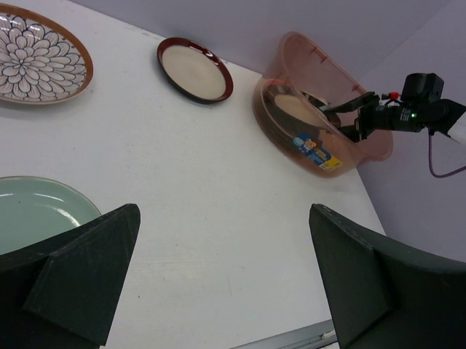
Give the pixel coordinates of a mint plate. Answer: (36, 211)
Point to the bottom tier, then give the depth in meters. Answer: I don't see any bottom tier in this image.
